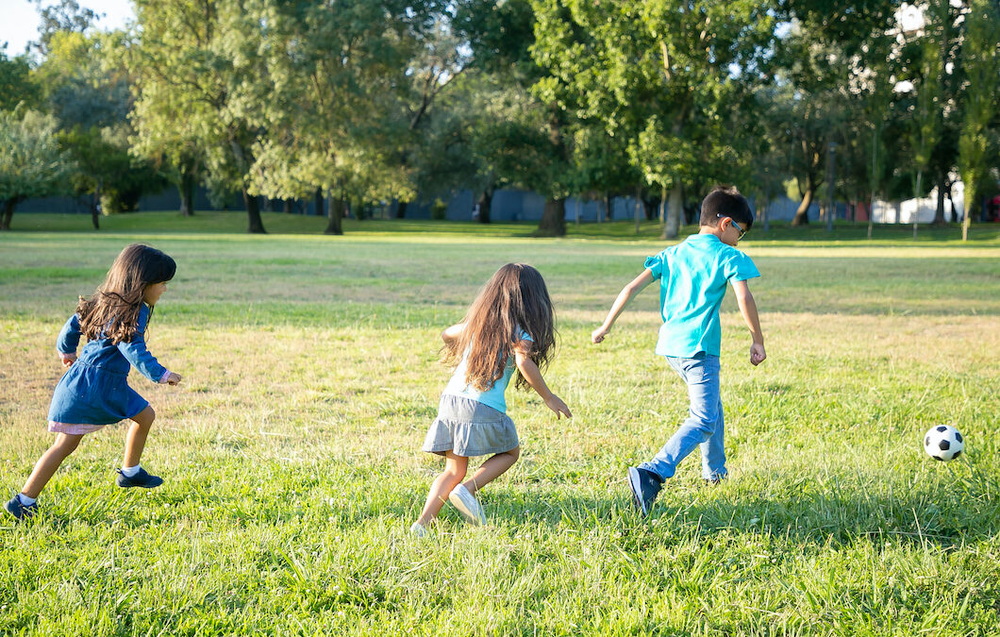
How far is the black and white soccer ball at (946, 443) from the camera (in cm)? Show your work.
Opposite edges: (923, 443), (963, 443)
Actual size ≈ 20.2 cm
Size in pixels = 963 − 923 = 40 px
Focal length ≈ 800 px
Depth = focal length × actual size / size in pixels = 800 × 20.2 / 40 = 404.0 cm
